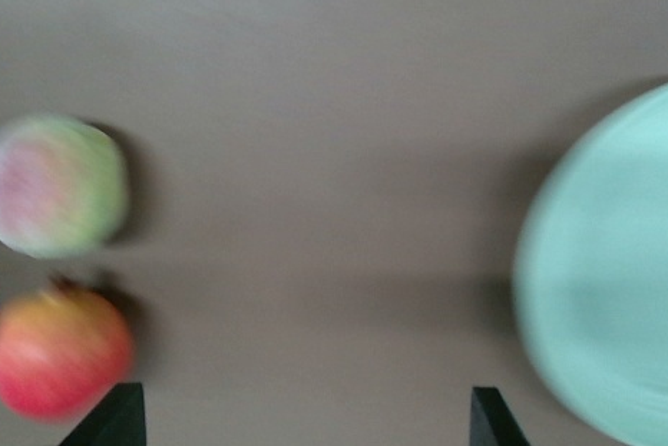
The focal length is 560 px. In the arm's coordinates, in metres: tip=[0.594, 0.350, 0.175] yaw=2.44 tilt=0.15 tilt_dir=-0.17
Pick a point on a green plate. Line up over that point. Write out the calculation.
Green plate: pixel (658, 267)
Going straight down, the gripper lands at: (367, 238)
Error right in the picture ≈ 0.168 m
Error up in the picture ≈ -0.011 m
Picture right, in the arm's axes = (cos(yaw), sin(yaw)) = (cos(2.44), sin(2.44)) = (-0.764, 0.645)
Picture up, in the arm's axes = (-sin(yaw), cos(yaw)) = (-0.645, -0.764)
Move = error right · picture right + error up · picture up = 0.168 · (-0.764, 0.645) + (-0.011) · (-0.645, -0.764) = (-0.121, 0.117) m
New position = tip + move = (0.594, 0.350) + (-0.121, 0.117) = (0.473, 0.467) m
Distance to move = √((-0.121)² + 0.117²) = 0.168 m
Lined up to begin with (within 0.02 m)? 0.168 ≥ 0.02, so no
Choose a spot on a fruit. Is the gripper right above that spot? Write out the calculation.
Fruit: pixel (56, 349)
Going straight down, the gripper lands at: (367, 238)
Error right in the picture ≈ -0.170 m
Error up in the picture ≈ -0.052 m
Picture right, in the arm's axes = (cos(yaw), sin(yaw)) = (cos(2.44), sin(2.44)) = (-0.764, 0.645)
Picture up, in the arm's axes = (-sin(yaw), cos(yaw)) = (-0.645, -0.764)
Move = error right · picture right + error up · picture up = -0.170 · (-0.764, 0.645) + (-0.052) · (-0.645, -0.764) = (0.163, -0.070) m
New position = tip + move = (0.594, 0.350) + (0.163, -0.070) = (0.757, 0.280) m
Distance to move = √(0.163² + (-0.070)²) = 0.177 m
Lined up (within 0.02 m)? 0.177 ≥ 0.02, so no
